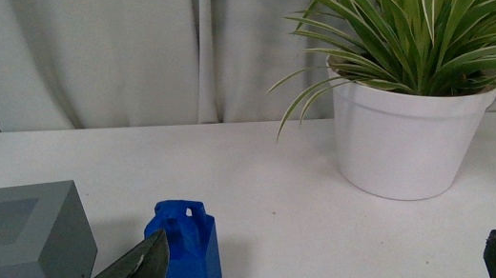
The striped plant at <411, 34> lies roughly 0.321 m from the fingertips.
